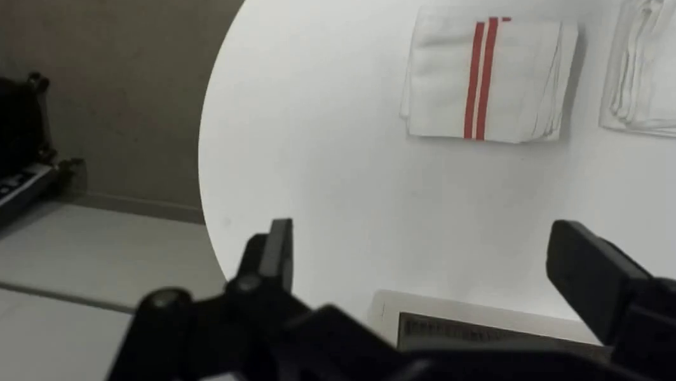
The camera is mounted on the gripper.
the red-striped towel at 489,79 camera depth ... 575 millimetres
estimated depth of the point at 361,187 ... 704 millimetres
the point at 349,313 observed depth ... 806 millimetres
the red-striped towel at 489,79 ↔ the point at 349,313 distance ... 450 millimetres
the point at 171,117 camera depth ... 1568 millimetres
